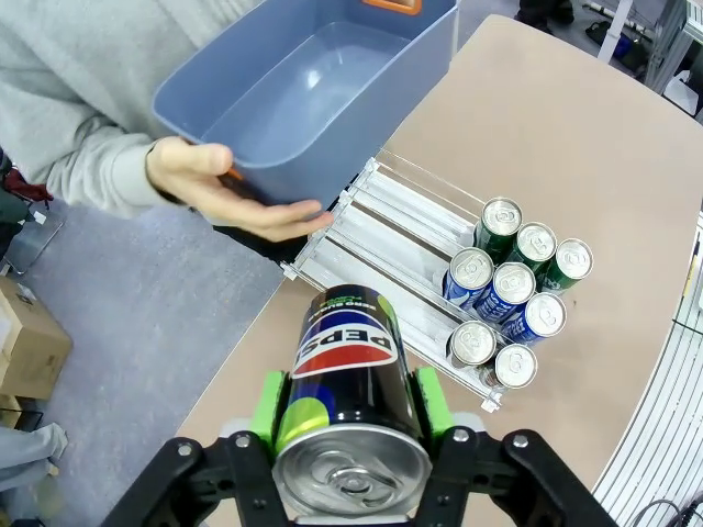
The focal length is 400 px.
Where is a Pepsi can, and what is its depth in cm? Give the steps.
Pixel: (467, 277)
Edge pixels: (449, 267), (485, 285)
Apparent size = √((485 - 449)² + (285 - 267)²) = 40 px
Real size ≈ 4.8 cm
Distance from the camera = focal length · real size / apparent size = 400 · 4.8 / 40 = 48.0 cm
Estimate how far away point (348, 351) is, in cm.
13.4
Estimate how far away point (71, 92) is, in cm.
35.6
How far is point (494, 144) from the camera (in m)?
0.651
